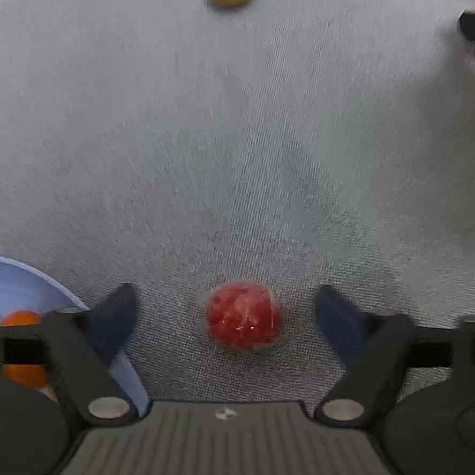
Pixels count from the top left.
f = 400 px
Query: will need to grip the red fruit near 244,315, how wide is it
A: 1.8 cm B: 3.0 cm
Result: B: 3.0 cm
